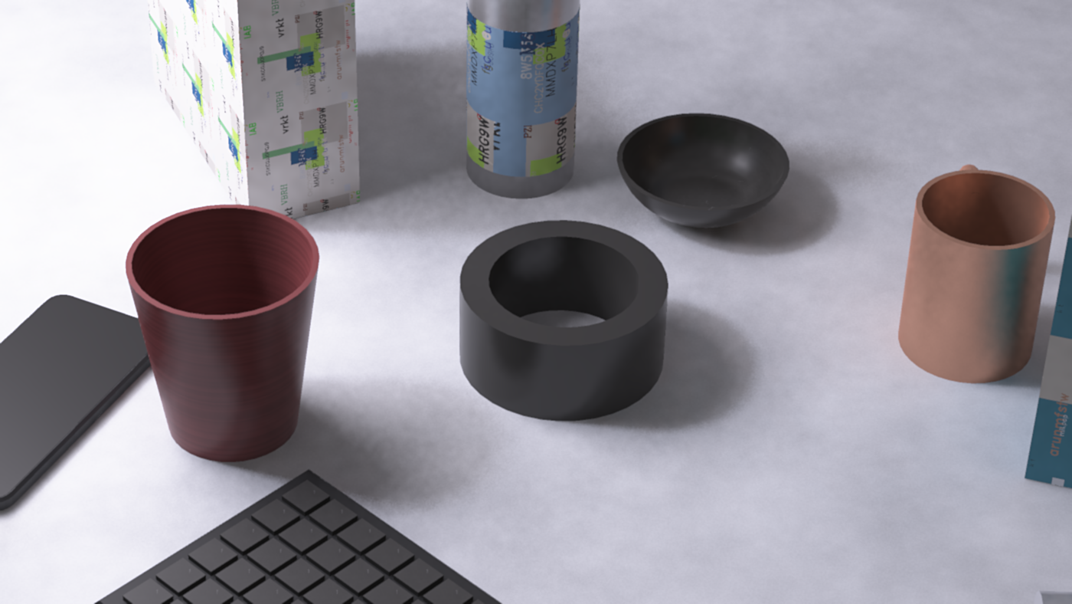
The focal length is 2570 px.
Q: Guess how far the mug at (x=973, y=286) is from the lens.
A: Approx. 1.27 m.
Q: Compare the depth of the cup at (x=230, y=358) and the bowl at (x=702, y=168). Which is farther?
A: The bowl.
Q: What is the Euclidean distance between the bowl at (x=702, y=168) and the cup at (x=230, y=358)?
A: Approx. 0.36 m.
Q: Which sits further from the lens, the spot at (x=157, y=572) or the spot at (x=560, y=136)?
A: The spot at (x=560, y=136).
Q: What's the camera depth reading for the spot at (x=573, y=24)?
A: Approx. 1.38 m.
Q: How far are the spot at (x=633, y=285) and the mug at (x=973, y=286) from each other?
A: Approx. 0.17 m.
